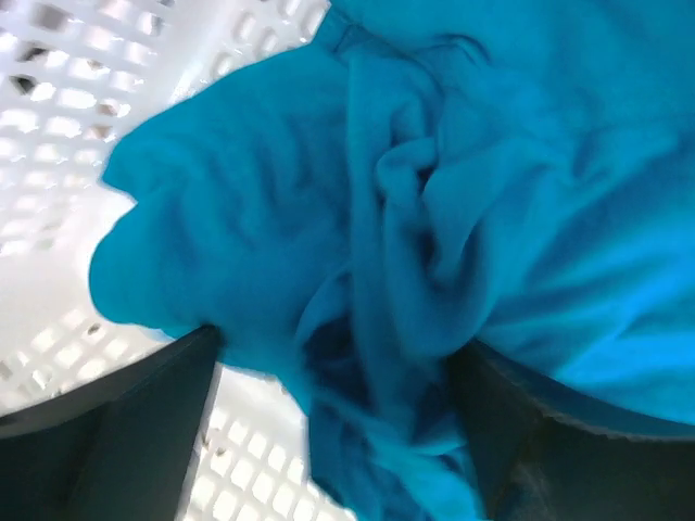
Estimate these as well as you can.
**How far from the camera would you say the point at (399, 401) is?**
roughly 4.9 inches

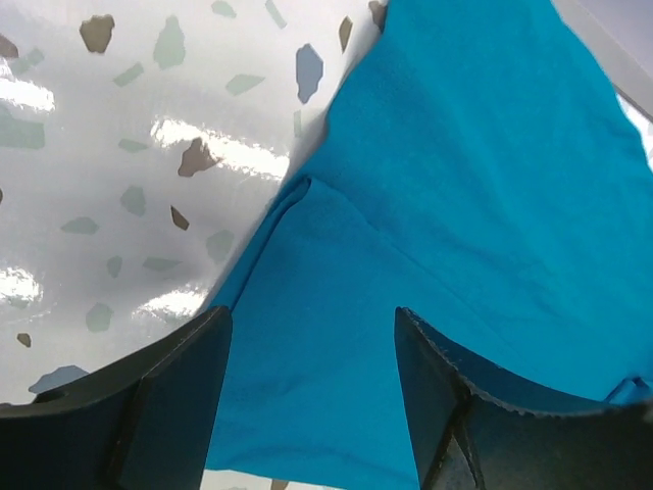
**How far from the camera would you say the point at (255, 25) is?**
roughly 5.8 inches

